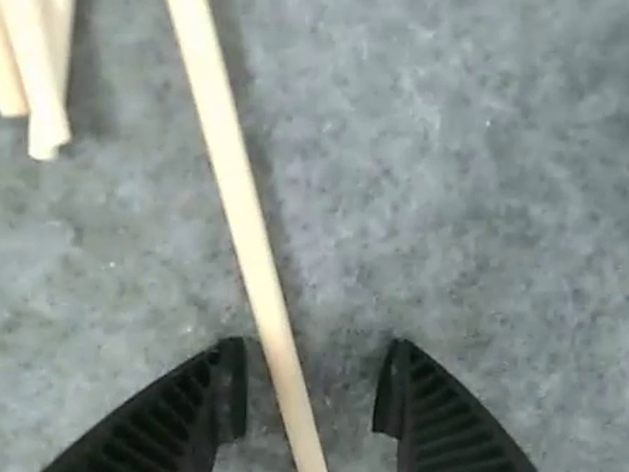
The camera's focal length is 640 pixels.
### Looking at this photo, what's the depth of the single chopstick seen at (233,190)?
Maybe 12 cm.

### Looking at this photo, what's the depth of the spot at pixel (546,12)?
Maybe 13 cm.

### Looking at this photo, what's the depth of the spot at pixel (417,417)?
Maybe 11 cm.

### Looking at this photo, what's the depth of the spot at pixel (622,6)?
Maybe 14 cm.

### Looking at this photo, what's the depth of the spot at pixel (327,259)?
Maybe 14 cm.

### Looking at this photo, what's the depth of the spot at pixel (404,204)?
Maybe 14 cm.

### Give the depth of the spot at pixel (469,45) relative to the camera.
Maybe 13 cm.

